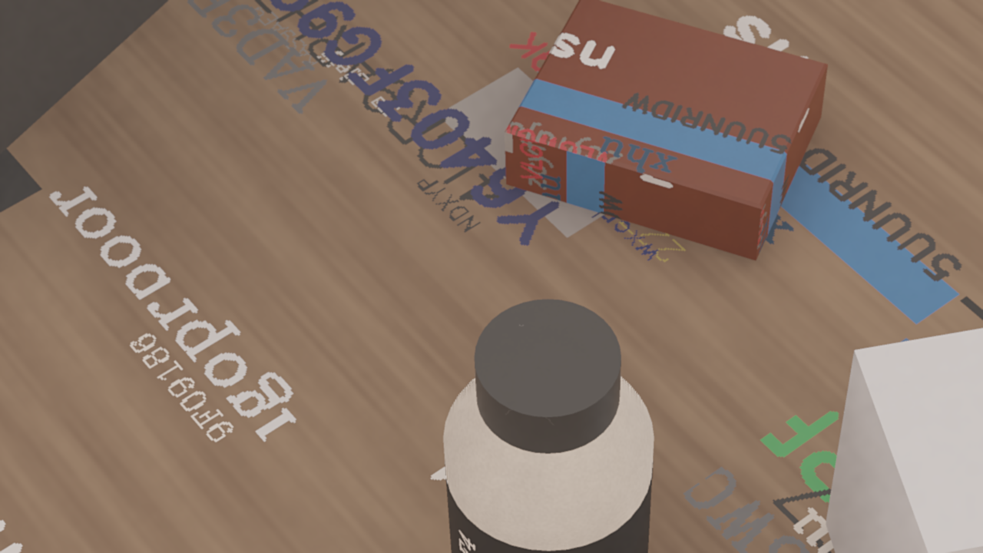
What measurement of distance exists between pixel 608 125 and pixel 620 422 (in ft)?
0.47

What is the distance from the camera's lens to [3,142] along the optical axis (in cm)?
63.0

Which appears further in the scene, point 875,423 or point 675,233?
point 675,233

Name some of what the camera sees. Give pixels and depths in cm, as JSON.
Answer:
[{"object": "box", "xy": [666, 126], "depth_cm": 60.1}]

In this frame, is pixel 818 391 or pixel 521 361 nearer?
pixel 521 361

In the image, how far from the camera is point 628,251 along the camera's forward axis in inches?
23.80

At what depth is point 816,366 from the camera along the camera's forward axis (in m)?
0.58

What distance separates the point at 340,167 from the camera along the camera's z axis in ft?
2.05

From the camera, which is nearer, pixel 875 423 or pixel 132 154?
pixel 875 423

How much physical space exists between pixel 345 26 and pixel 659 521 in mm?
188

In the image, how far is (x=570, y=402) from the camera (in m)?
0.46

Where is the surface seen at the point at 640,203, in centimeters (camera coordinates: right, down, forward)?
(3.9, -1.9, 60.2)

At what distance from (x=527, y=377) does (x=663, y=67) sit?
0.570 feet

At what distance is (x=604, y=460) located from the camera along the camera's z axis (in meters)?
0.47

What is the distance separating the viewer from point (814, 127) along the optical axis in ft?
2.05

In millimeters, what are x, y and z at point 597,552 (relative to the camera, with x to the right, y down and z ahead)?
(22, 59, 487)

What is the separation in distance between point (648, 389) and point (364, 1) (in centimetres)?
16.0

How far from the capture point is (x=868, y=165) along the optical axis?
0.62 metres
